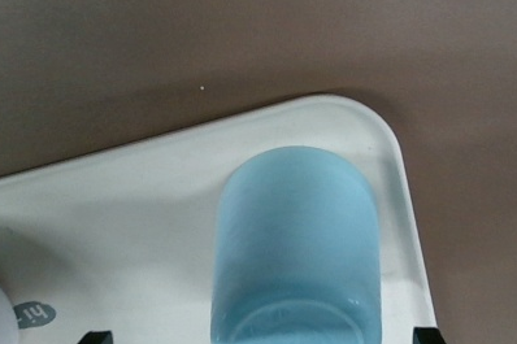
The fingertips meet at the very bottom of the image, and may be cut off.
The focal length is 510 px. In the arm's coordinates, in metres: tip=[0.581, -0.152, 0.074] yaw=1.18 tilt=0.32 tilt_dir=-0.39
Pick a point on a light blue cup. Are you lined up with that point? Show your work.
Light blue cup: at (295, 327)
Where the gripper would land: (266, 338)
Gap right in the picture ≈ 0.010 m
Gap up in the picture ≈ 0.018 m
Picture right, in the arm's axes = (cos(yaw), sin(yaw)) = (cos(1.18), sin(1.18)) = (0.381, 0.925)
Picture up, in the arm's axes = (-sin(yaw), cos(yaw)) = (-0.925, 0.381)
Move = gap right × picture right + gap up × picture up = 0.010 × (0.381, 0.925) + 0.018 × (-0.925, 0.381) = (-0.013, 0.016) m
Target = tip + move = (0.581, -0.152) + (-0.013, 0.016) = (0.568, -0.136) m
Length of the move = √((-0.013)² + 0.016²) = 0.021 m
Lined up (within 0.02 m)? 0.021 ≥ 0.02, so no
